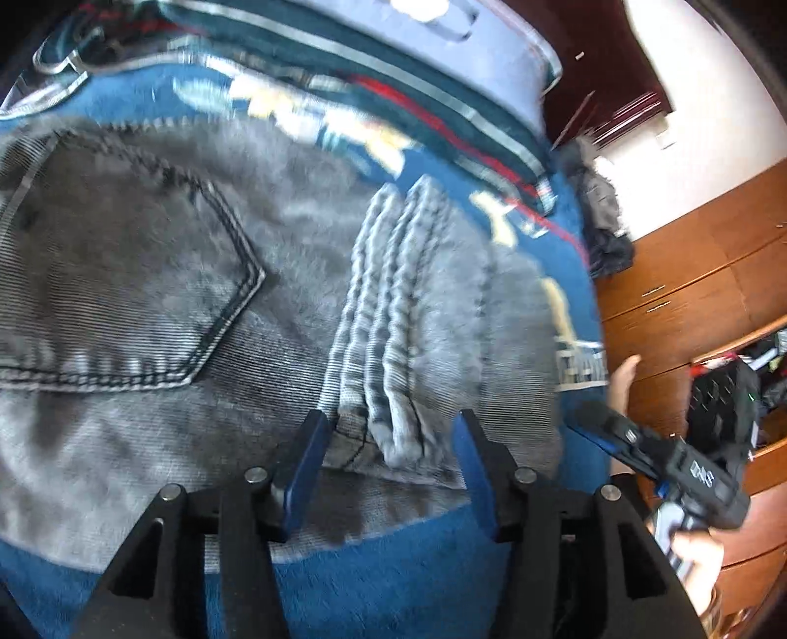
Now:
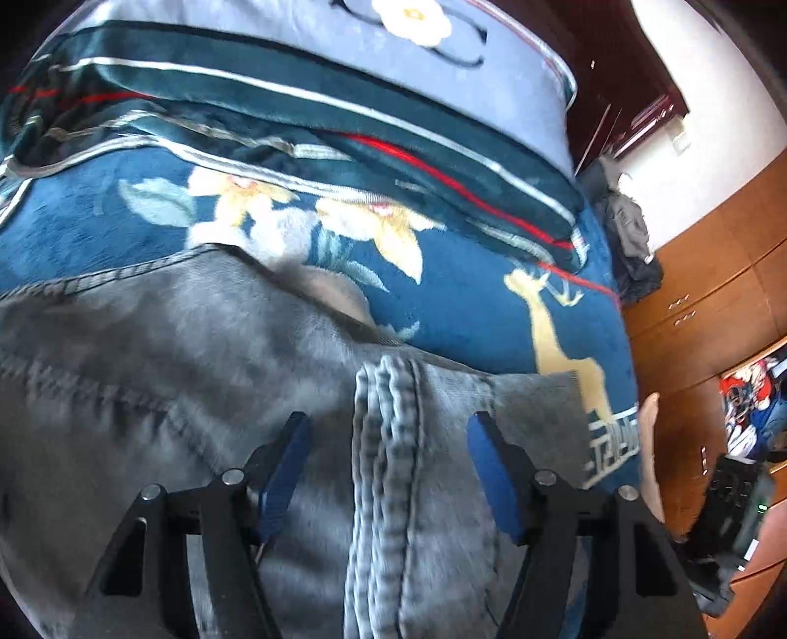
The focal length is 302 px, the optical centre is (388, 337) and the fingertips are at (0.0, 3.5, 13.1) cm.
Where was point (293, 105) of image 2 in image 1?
[312, 52]
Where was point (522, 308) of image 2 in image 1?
[484, 218]
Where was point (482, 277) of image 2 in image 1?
[452, 191]
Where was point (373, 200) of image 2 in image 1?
[368, 118]
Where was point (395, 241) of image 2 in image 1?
[382, 147]
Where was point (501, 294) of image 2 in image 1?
[467, 206]
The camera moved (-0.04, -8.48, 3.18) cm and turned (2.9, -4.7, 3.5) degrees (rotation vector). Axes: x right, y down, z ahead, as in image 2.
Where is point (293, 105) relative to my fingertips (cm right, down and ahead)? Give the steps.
In image 1: (312, 52)
Lens distortion: too large to triangulate
Depth ≈ 17.4 cm
Right of the camera ≈ -7.3 cm
Down from the camera ≈ -18.0 cm
From the fingertips = (right, down, depth) - fingertips = (-7.3, -18.0, 17.4) - (0.0, 3.5, 13.1) = (-7.3, -21.5, 4.3) cm
Between the fingers? no
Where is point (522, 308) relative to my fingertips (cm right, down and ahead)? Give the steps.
In image 1: (484, 218)
Lens distortion: too large to triangulate
Depth ≈ 23.5 cm
Right of the camera ≈ 11.2 cm
Down from the camera ≈ -2.4 cm
From the fingertips = (right, down, depth) - fingertips = (11.2, -2.4, 23.5) - (0.0, 3.5, 13.1) = (11.2, -5.9, 10.4) cm
Between the fingers? no
